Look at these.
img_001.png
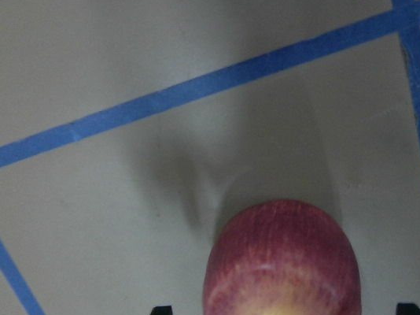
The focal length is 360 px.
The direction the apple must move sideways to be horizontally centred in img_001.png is left.
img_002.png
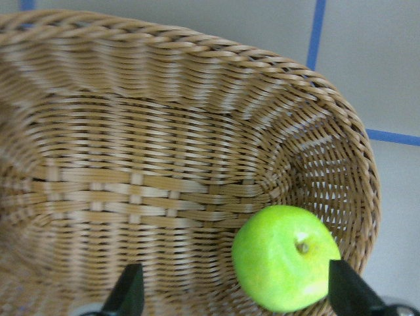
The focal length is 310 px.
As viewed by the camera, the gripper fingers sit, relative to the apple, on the left.
